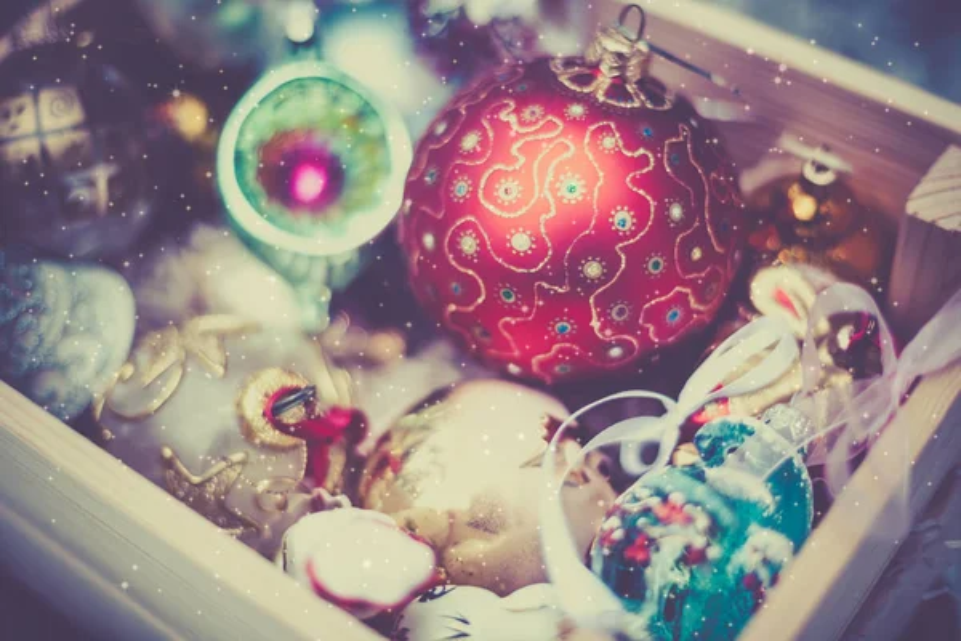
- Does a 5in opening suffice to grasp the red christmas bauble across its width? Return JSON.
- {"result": true}
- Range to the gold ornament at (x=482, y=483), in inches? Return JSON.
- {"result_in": 12.9}
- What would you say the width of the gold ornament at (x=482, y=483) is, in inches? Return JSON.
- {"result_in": 2.2}
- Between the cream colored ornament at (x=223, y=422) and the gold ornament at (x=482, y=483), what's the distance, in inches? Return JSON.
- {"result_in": 2.8}
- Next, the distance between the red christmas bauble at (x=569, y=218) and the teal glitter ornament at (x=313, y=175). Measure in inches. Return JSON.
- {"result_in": 2.8}
